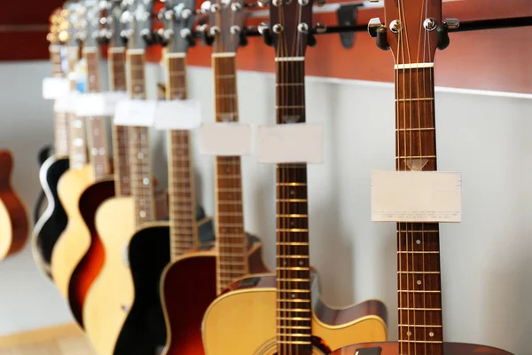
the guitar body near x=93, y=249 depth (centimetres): 304
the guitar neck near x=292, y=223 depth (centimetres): 217
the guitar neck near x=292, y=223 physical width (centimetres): 5
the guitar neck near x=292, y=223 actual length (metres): 0.48
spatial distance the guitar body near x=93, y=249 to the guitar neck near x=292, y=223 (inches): 39
